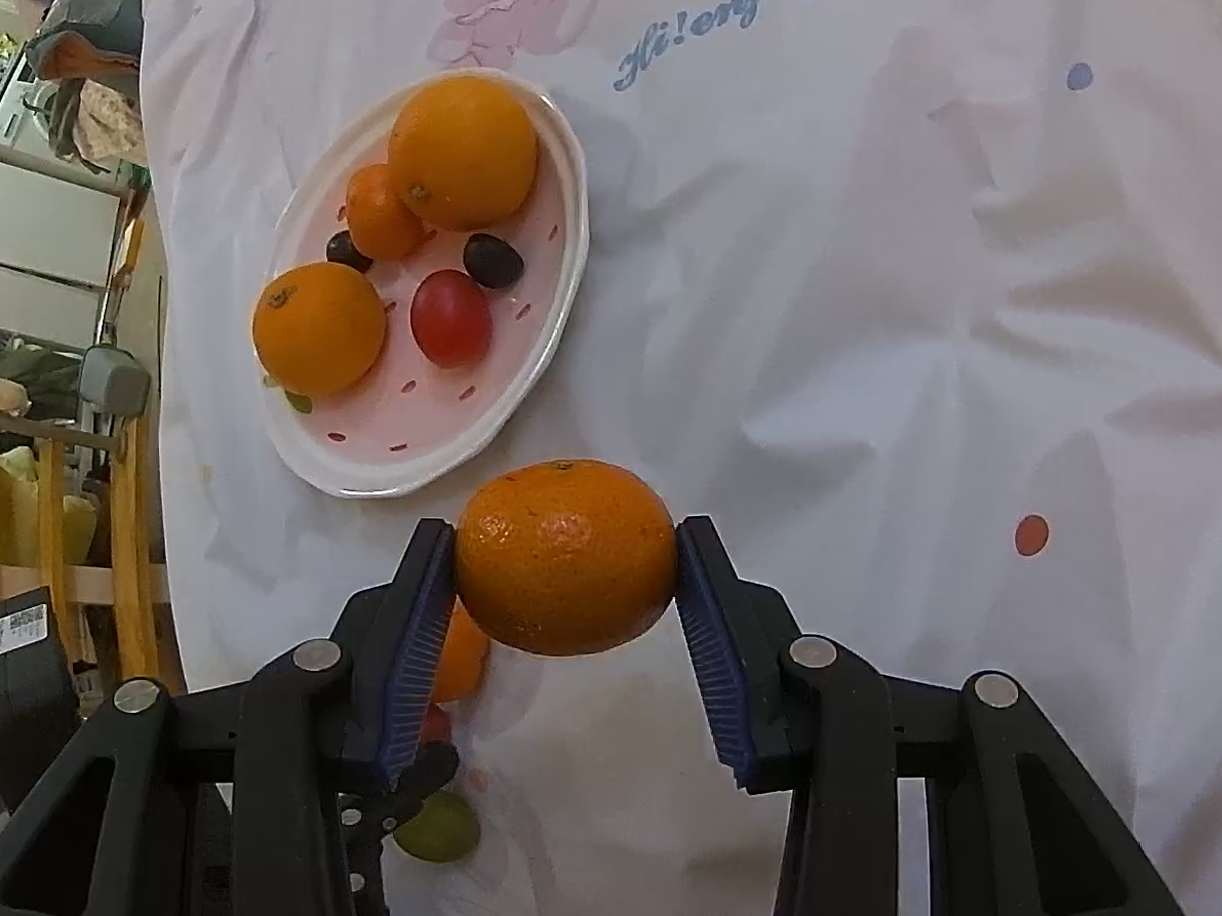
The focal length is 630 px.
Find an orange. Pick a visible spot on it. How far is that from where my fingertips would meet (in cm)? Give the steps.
Where the fingertips would meet: at (570, 549), depth ≈ 12.9 cm
Orange: at (565, 558), depth ≈ 10.1 cm
Forward = object depth - fingertip depth = 10.1 - 12.9 = -2.8 cm
Right of the fingertips ≈ -0.1 cm
Down from the fingertips ≈ -0.6 cm
Total distance = √(forward² + right² + down²) = √((-2.8)² + (-0.1)² + (-0.6)²) = 2.9 cm
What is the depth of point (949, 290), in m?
0.158
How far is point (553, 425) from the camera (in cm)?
22.4
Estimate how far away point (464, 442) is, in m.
0.221
